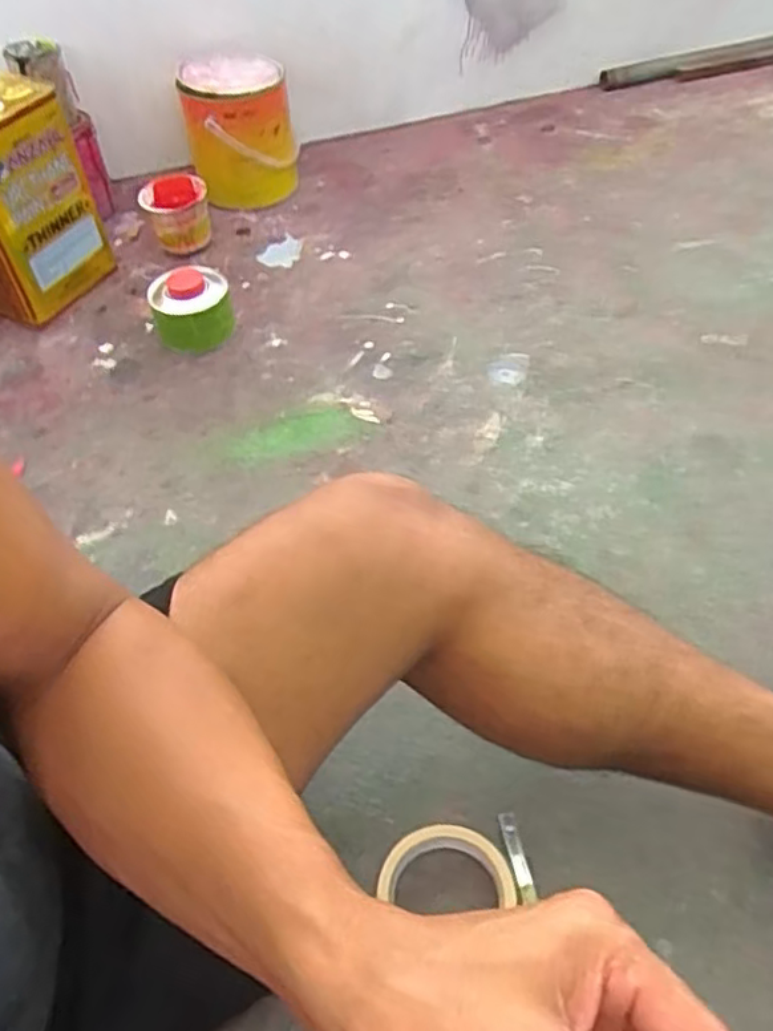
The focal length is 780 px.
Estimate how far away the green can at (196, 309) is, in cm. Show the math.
Opposite edges: (148, 308), (233, 308)
Physical size ≈ 10.6 cm
Apparent size = 233 − 148 = 85 px
Distance from the camera = focal length × physical size ÷ apparent size = 780 × 10.6 ÷ 85 = 97.3 cm
